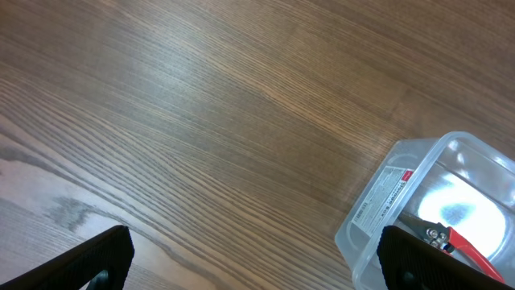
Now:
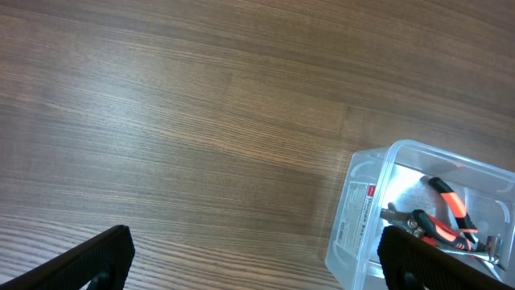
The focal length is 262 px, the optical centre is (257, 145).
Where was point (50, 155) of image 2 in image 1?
[114, 60]
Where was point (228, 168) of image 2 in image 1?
[269, 117]
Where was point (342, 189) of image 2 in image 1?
[375, 171]
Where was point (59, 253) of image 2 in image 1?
[102, 148]
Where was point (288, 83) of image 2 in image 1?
[352, 48]
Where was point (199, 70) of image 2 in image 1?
[267, 13]
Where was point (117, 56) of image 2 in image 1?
out of view
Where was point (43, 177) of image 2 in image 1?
[104, 78]
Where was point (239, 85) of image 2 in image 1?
[302, 38]
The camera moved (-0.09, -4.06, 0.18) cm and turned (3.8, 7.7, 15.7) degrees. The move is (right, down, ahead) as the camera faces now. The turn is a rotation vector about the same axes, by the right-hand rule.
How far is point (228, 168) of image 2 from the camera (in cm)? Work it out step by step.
Match in image 1: (269, 117)
Lens distortion: small
With the camera's turn undone = (269, 117) rotated by (-3.8, -7.7, -15.7) degrees = (229, 137)
Parallax in y = 137 - 168 = -31 px
Pixels from centre = 137 - 145 = -8 px
Depth = (focal length * move down - pixels from centre * move ahead) / parallax = (262 * (-4.06) - (-8) * 0.18) / (-31) = (-1063.72 - (-1.44)) / (-31) = -1062.28 / (-31) = 34.3 cm
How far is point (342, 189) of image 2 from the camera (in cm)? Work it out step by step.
Match in image 1: (375, 171)
Lens distortion: small
With the camera's turn undone = (375, 171) rotated by (-3.8, -7.7, -15.7) degrees = (340, 160)
Parallax in y = 160 - 189 = -29 px
Pixels from centre = 160 - 145 = 15 px
Depth = (focal length * move down - pixels from centre * move ahead) / parallax = (262 * (-4.06) - 15 * 0.18) / (-29) = (-1063.72 - 2.7) / (-29) = -1066.42 / (-29) = 36.8 cm
